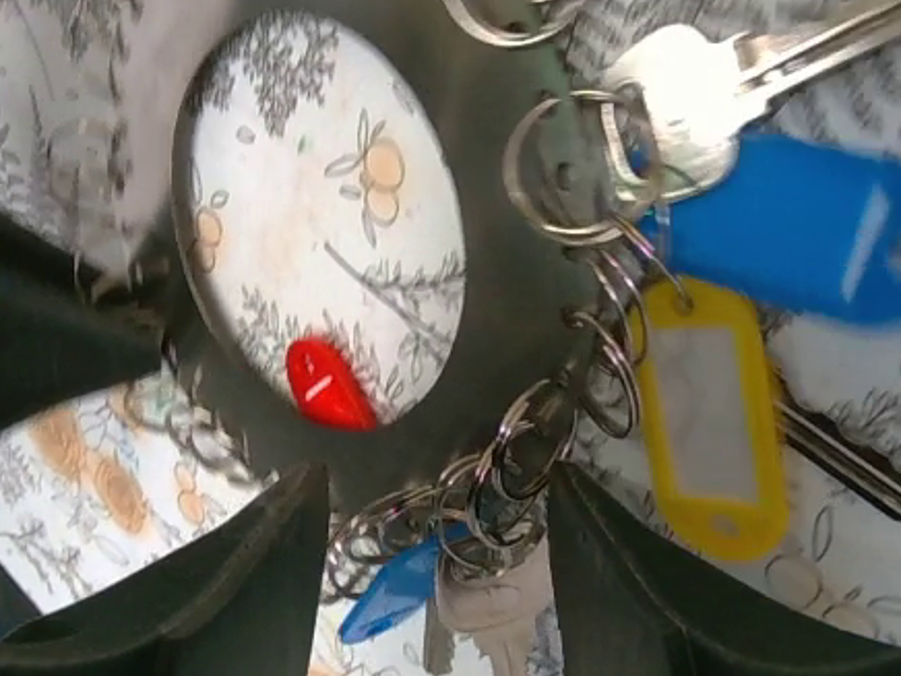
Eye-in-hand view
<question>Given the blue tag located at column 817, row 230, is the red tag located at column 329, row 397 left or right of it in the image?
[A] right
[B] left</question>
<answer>[B] left</answer>
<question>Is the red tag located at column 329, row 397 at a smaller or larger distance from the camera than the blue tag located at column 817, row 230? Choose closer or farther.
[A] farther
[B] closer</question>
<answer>[A] farther</answer>
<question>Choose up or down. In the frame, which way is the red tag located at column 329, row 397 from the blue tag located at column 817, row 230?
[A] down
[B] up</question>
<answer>[A] down</answer>
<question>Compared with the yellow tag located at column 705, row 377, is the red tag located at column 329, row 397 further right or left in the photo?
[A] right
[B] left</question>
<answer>[B] left</answer>
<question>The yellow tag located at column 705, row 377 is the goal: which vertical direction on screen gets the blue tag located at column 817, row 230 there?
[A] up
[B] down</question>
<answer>[B] down</answer>
